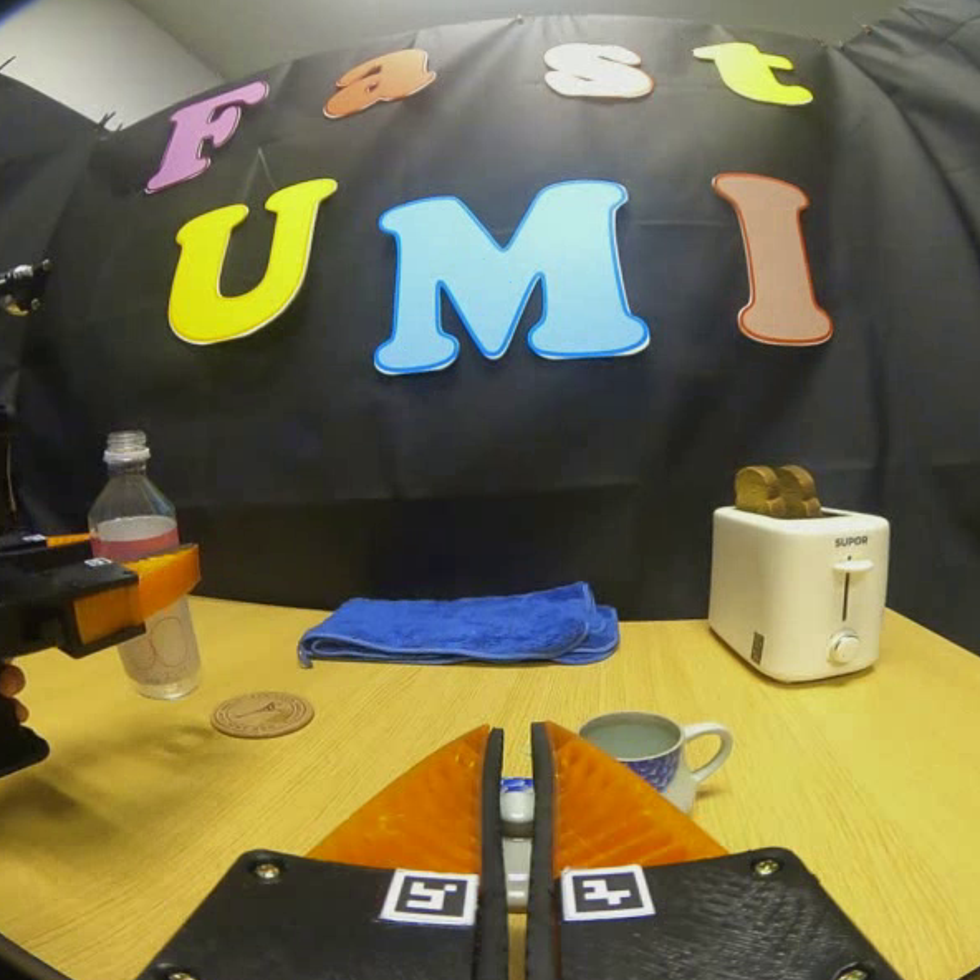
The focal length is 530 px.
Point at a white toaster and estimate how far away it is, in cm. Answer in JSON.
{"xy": [798, 588], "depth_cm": 39.2}
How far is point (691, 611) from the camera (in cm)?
64.5
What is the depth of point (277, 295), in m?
0.653
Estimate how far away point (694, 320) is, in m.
0.615
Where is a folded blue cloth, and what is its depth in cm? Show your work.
Pixel: (459, 623)
Endpoints: (318, 624), (618, 623)
Span in the image = sqrt((618 - 318)^2 + (624 - 623)^2) = 300 px
Physical span: about 34.5 cm
Distance from the camera = focal length * physical span / span in the image = 530 * 34.5 / 300 = 61.0 cm
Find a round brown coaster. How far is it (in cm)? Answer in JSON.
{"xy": [262, 714], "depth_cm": 37.8}
